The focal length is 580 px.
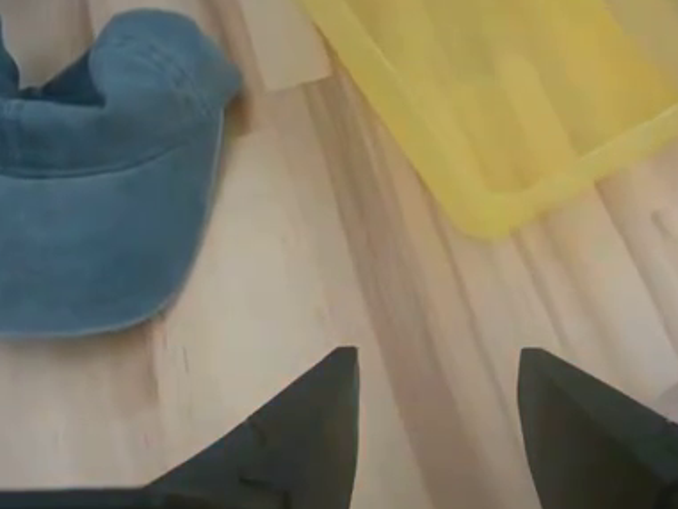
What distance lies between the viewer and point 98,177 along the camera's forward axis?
28.4 centimetres

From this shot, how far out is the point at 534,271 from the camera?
29.8cm

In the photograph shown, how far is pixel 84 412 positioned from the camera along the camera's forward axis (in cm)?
28.6

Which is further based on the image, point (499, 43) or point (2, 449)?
point (499, 43)

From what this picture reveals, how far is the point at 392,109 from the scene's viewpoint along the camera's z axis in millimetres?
305

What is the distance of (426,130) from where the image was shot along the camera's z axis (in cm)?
27.1

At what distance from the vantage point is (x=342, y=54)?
0.348 metres

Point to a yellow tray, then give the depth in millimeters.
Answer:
(540,73), 344 millimeters

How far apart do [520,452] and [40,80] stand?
34.5 cm

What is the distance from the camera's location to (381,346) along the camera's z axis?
0.288 meters

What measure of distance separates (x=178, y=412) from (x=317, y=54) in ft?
0.730

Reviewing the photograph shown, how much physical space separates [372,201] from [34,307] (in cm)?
17.2

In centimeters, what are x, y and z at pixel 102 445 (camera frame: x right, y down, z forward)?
(-11.1, 9.1, 28.0)

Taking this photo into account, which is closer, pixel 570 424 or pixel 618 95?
pixel 570 424

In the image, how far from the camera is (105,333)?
0.301 metres

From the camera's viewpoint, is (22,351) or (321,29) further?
(321,29)

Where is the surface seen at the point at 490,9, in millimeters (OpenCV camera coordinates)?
(97, -156, 366)

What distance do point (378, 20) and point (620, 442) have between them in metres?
0.345
